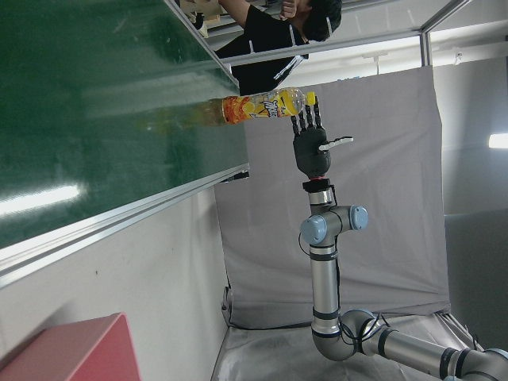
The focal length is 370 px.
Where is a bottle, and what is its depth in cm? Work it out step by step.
Location: (279, 102)
Endpoints: (266, 92), (270, 117)
Span in pixels = √((270 - 266)² + (117 - 92)²) = 25 px
Actual span ≈ 6.0 cm
Depth = focal length · actual span / span in pixels = 370 · 6.0 / 25 = 88.8 cm
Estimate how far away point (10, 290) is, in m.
0.434
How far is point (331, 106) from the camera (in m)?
1.459
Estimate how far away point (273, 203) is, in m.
1.530
